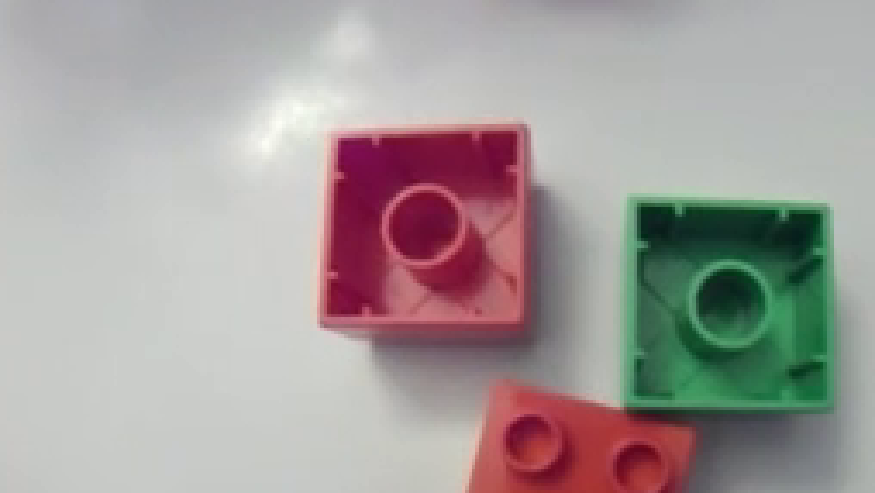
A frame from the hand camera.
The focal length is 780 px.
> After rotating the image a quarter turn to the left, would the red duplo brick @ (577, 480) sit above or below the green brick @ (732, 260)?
Below
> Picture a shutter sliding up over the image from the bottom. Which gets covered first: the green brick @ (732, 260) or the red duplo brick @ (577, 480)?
The red duplo brick
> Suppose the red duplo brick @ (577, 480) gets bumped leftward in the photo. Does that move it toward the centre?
Yes
